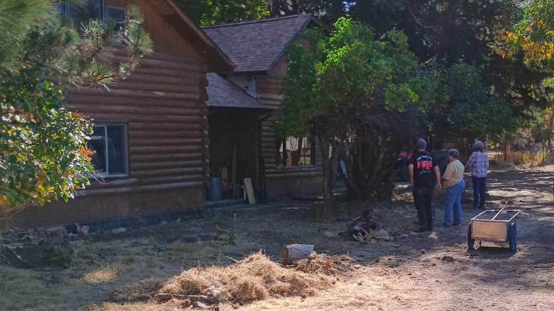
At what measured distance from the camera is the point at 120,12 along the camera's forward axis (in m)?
14.8

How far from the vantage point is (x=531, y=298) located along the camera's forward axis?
7745 millimetres

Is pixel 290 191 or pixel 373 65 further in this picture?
pixel 290 191

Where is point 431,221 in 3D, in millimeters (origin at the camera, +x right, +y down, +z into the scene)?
(3194, 1369, 13251)

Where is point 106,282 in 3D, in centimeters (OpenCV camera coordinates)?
(-238, 179, 901)

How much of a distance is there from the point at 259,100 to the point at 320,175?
4.35 meters

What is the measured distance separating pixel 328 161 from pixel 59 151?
11.1 m

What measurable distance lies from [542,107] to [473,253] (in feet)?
71.4

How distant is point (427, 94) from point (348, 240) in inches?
209

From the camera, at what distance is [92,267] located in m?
10.0

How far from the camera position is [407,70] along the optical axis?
16.0m

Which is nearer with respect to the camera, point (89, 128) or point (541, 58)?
point (89, 128)

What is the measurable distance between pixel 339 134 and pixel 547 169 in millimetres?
21561

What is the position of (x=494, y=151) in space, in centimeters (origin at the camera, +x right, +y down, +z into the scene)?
(1538, -27, 4542)

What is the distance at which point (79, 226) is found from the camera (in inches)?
534

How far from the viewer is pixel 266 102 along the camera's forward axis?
20845mm

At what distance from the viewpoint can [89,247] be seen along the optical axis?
11.4 meters

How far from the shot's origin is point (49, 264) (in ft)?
33.9

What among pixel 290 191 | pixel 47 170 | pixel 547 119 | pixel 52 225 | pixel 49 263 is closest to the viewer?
pixel 47 170

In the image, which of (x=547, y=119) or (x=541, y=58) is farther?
(x=547, y=119)

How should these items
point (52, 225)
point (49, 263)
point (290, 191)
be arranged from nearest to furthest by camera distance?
point (49, 263)
point (52, 225)
point (290, 191)

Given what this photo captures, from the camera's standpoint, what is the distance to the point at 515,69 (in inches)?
1114

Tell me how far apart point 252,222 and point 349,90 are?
3.83 m
